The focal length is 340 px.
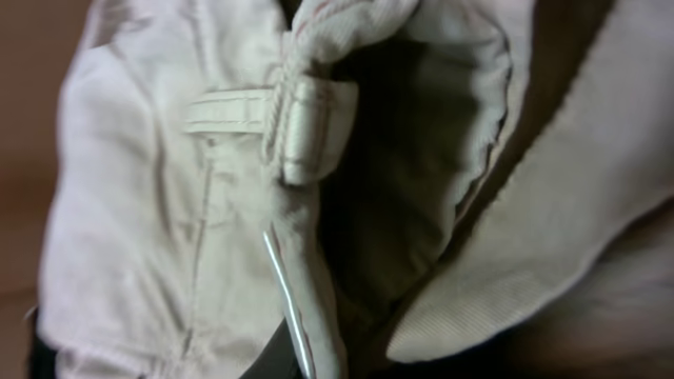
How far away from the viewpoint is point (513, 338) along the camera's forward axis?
8.0cm

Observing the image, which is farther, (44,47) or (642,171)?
(44,47)

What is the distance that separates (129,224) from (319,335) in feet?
0.64

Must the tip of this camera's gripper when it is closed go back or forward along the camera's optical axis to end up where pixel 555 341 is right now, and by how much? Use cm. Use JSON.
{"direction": "back", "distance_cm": 1.8}

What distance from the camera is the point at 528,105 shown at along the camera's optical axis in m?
0.09

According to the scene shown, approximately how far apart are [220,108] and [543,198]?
0.16 metres

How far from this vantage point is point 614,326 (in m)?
0.07

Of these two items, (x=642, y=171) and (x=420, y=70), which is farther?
(x=420, y=70)

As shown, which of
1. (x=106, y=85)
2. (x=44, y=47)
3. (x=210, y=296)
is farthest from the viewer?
(x=44, y=47)

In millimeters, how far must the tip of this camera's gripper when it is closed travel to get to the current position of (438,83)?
73

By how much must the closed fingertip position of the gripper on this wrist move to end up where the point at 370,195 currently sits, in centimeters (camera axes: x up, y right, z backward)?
(3.2, 1.2, -1.9)

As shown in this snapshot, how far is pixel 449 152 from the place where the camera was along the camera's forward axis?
0.327ft

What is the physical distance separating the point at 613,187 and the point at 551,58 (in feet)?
0.11

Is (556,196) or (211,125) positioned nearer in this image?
(556,196)

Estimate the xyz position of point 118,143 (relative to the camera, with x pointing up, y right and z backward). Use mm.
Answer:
(31, -149, -234)

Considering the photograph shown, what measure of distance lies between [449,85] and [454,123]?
1.1 centimetres

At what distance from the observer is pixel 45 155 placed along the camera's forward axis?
0.43 m

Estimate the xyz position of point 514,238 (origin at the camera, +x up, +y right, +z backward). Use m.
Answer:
(-0.013, 0.046, -0.086)

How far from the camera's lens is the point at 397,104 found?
10.9 cm

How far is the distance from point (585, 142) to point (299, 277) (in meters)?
0.07

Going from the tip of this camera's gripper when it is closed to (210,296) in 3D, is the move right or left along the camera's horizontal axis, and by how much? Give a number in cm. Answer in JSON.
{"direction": "left", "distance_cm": 6.6}

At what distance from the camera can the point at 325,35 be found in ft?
0.26

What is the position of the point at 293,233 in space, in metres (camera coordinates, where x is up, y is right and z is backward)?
(-0.011, -0.010, -0.080)

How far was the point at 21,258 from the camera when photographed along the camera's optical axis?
24.40 inches

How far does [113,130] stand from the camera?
236mm

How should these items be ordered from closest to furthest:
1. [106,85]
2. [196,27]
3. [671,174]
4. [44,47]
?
[671,174], [196,27], [106,85], [44,47]

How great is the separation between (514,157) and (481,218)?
0.02 metres
